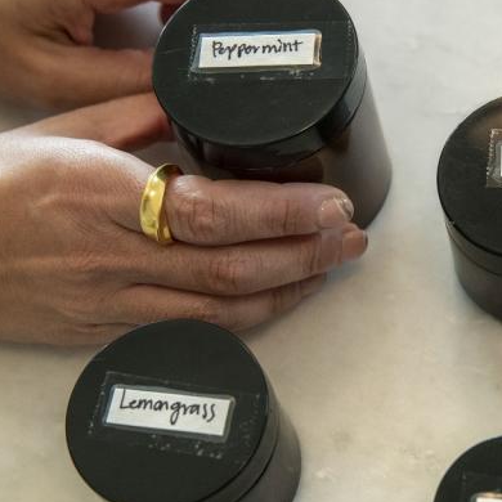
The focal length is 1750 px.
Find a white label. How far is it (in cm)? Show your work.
Location: (169, 411)
Opposite edges: (110, 404), (229, 417)
Apparent size = sqrt((229 - 110)^2 + (417 - 404)^2) = 120 px
Physical size: about 3.5 cm
Distance = focal length * physical size / apparent size = 1750 * 3.5 / 120 = 51.0 cm
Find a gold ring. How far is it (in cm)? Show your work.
Location: (157, 204)
Opposite edges: (153, 240), (162, 165)
Apparent size = sqrt((162 - 153)^2 + (240 - 165)^2) = 76 px
Physical size: about 2.2 cm
Distance = focal length * physical size / apparent size = 1750 * 2.2 / 76 = 50.7 cm
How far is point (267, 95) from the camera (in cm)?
52.6
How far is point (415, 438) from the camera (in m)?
0.532
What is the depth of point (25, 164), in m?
0.534
